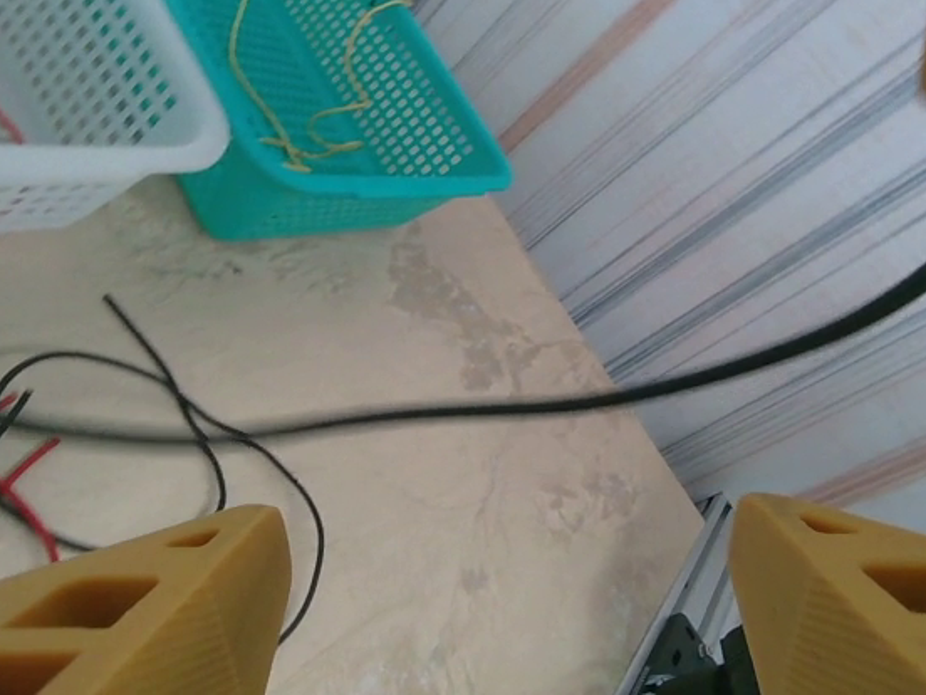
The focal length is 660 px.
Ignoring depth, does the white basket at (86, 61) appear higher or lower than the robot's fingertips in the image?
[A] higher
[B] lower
[A] higher
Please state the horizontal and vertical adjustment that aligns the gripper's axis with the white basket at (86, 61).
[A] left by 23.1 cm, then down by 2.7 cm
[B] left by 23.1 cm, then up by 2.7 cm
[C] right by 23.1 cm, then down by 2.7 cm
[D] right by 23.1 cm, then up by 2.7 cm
[B] left by 23.1 cm, then up by 2.7 cm
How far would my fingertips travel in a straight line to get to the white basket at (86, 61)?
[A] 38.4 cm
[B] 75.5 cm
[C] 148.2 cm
[A] 38.4 cm
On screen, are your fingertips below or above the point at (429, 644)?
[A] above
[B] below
[A] above
